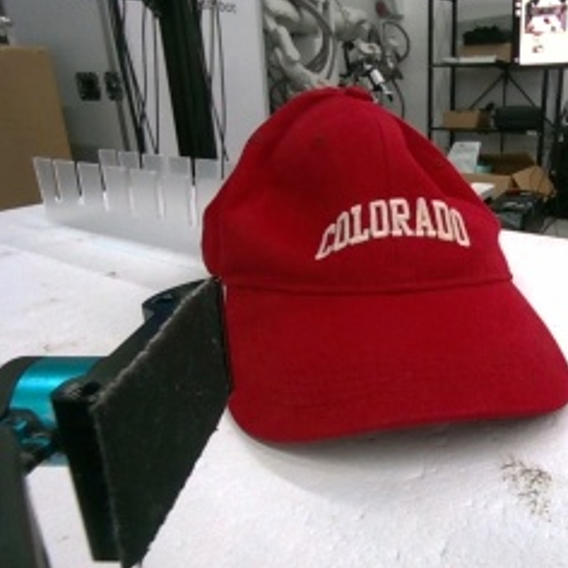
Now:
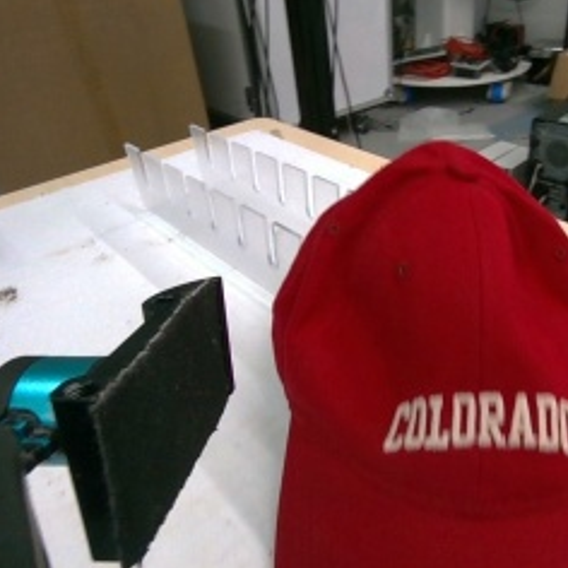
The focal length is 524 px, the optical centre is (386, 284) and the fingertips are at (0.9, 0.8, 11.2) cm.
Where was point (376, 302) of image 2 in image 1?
[300, 169]
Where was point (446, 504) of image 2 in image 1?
[372, 285]
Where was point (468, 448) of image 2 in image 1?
[384, 237]
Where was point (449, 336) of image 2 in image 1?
[361, 169]
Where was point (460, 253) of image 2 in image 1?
[363, 124]
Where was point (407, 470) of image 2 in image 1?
[337, 267]
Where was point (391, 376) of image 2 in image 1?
[316, 213]
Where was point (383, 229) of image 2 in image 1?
[300, 127]
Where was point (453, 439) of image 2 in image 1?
[372, 233]
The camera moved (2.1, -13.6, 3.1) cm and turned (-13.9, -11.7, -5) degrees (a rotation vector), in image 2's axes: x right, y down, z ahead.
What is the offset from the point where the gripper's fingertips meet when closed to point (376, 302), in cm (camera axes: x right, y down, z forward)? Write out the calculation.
Same point in image 1: (300, 169)
Lens distortion: small
With the camera's turn undone = (300, 169) rotated by (13.9, 11.7, 5) degrees = (422, 24)
Disparity in y = 24 - 302 = -278 px
Pixels from centre = 24 - 284 = -260 px
Depth = (focal length · move down - pixels from centre · move ahead) / disparity = (524 · (-13.6) - (-260) · 3.1) / (-278) = (-7126.4 - (-806)) / (-278) = -6320.4 / (-278) = 22.7 cm
Right of the camera = (x - centre x) · depth / focal length = (376 - 386) · 22.7 / 524 = -0.4 cm
Down from the camera = (y - centre y) · depth / focal length = (302 - 284) · 22.7 / 524 = 0.8 cm
Offset = (right, down, depth) - fingertips = (-0.4, 0.8, 22.7) - (0.9, 0.8, 11.2) = (-1.3, 0.0, 11.5) cm
Would closing now pinch that exact spot? no
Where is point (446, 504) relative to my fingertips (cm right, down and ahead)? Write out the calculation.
Same point in image 1: (372, 285)
Lens distortion: small
With the camera's turn undone = (372, 285) rotated by (13.9, 11.7, 5) degrees = (487, 158)
Disparity in y = 158 - 504 = -346 px
Pixels from centre = 158 - 284 = -126 px
Depth = (focal length · move down - pixels from centre · move ahead) / disparity = (524 · (-13.6) - (-126) · 3.1) / (-346) = (-7126.4 - (-390.6)) / (-346) = -6735.8 / (-346) = 19.5 cm
Right of the camera = (x - centre x) · depth / focal length = (446 - 386) · 19.5 / 524 = 2.2 cm
Down from the camera = (y - centre y) · depth / focal length = (504 - 284) · 19.5 / 524 = 8.2 cm
Offset = (right, down, depth) - fingertips = (2.2, 8.2, 19.5) - (0.9, 0.8, 11.2) = (1.3, 7.4, 8.3) cm
Would closing now pinch that exact spot? no
